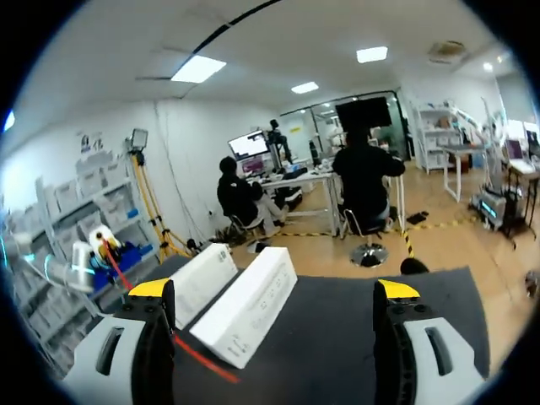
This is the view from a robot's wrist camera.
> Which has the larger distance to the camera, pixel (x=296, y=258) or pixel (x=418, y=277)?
pixel (x=296, y=258)
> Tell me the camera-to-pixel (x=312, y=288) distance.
15 inches
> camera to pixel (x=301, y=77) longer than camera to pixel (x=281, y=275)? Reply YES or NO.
YES
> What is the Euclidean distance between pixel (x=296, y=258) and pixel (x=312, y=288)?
58 inches
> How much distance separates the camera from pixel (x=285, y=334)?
11 inches
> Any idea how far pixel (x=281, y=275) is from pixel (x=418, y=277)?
13 inches
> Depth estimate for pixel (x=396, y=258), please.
50 inches
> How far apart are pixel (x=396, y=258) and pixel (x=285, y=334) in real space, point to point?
58 inches
